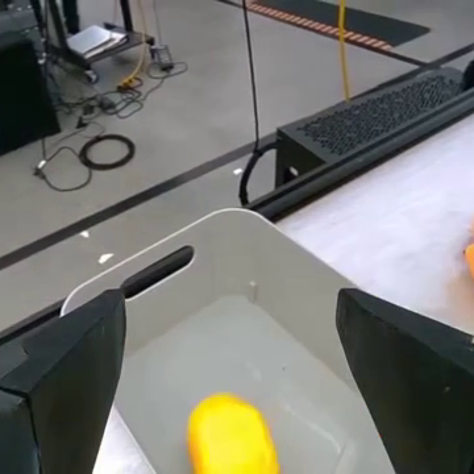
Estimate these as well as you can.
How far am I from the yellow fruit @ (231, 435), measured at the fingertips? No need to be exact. 14 cm.
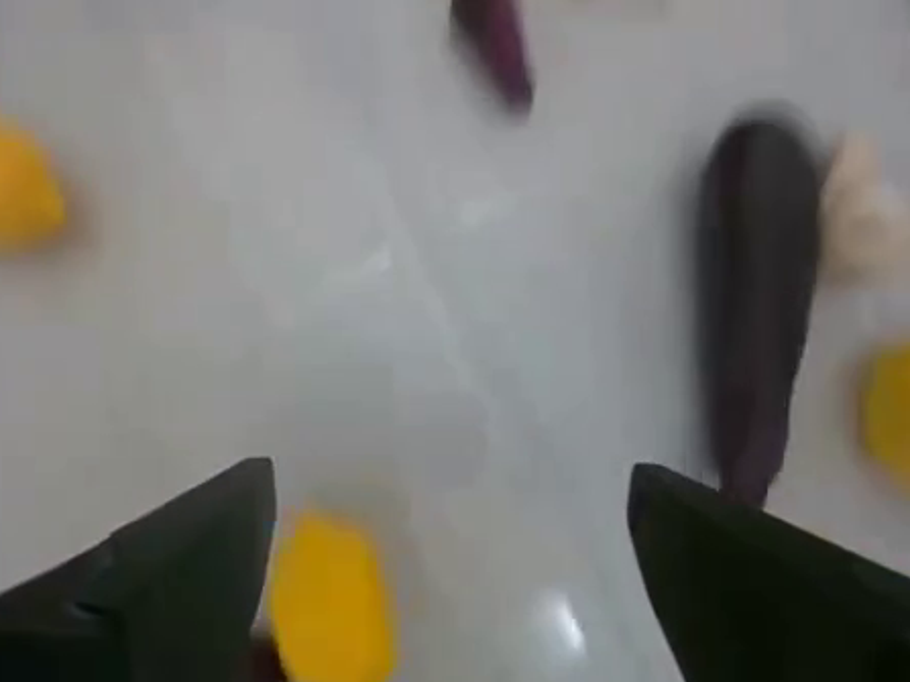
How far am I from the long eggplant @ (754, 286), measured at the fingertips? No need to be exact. 20 cm.
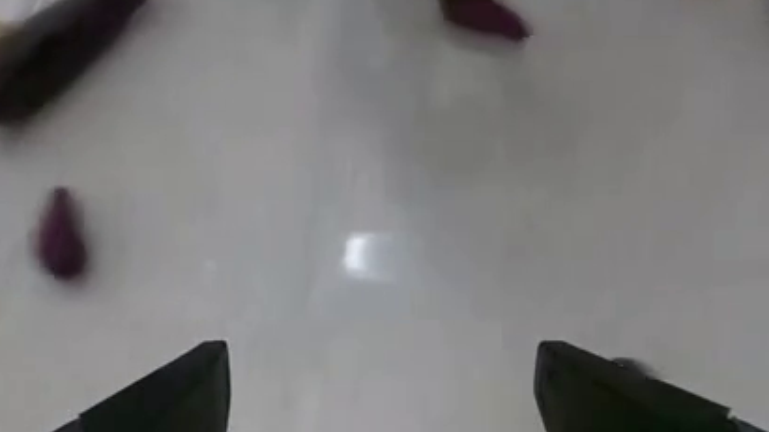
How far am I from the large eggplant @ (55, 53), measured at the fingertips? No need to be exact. 34 cm.
